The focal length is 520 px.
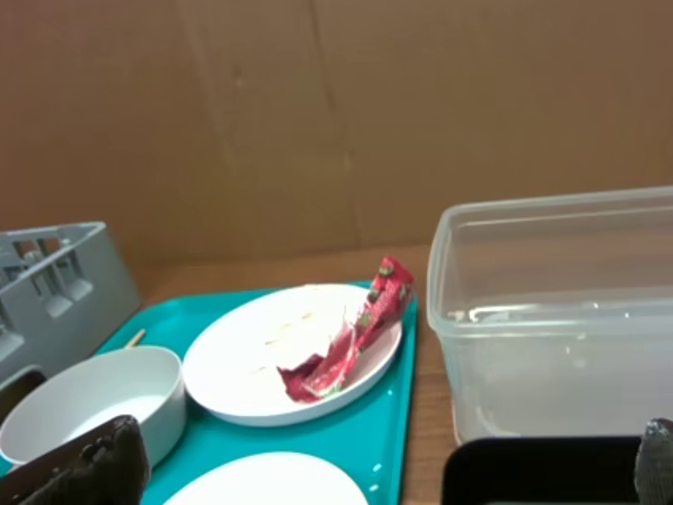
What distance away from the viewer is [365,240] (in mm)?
656

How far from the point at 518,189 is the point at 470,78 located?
138 mm

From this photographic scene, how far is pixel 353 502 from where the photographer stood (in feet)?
0.960

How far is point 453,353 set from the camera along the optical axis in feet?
0.935

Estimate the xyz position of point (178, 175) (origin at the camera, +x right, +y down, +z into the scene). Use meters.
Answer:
(-0.196, -0.097, 0.671)

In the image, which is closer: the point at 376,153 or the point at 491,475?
the point at 491,475

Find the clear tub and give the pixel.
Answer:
[662, 305]

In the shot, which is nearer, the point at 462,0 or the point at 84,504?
the point at 84,504

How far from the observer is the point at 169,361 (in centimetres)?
41.4

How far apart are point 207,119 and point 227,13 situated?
0.401ft

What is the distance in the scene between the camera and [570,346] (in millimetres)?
259

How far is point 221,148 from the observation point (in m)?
0.642

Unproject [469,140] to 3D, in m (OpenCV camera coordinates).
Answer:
(0.150, -0.127, 0.571)

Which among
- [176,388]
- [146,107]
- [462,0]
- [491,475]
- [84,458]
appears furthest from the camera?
[146,107]

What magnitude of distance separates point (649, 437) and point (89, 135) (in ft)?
2.334

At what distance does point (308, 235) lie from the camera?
670 millimetres

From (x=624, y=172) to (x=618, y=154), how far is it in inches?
0.87

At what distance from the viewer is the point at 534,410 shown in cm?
28.8
